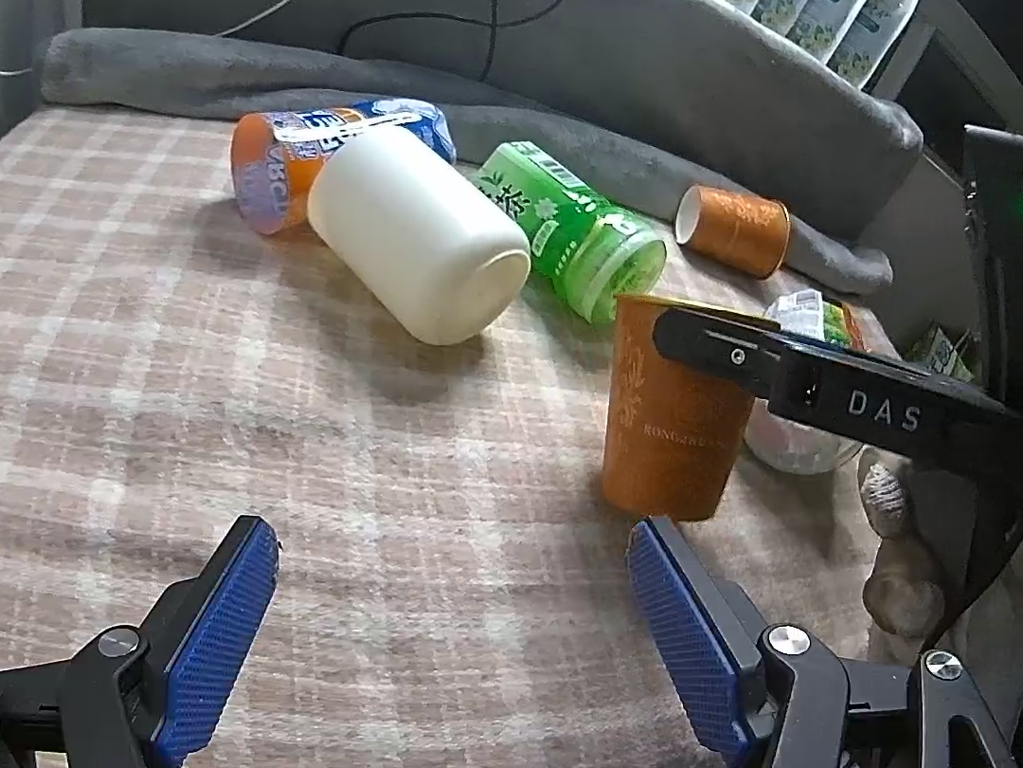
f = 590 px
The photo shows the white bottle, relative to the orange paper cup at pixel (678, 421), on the left.
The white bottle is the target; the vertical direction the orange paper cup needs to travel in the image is up.
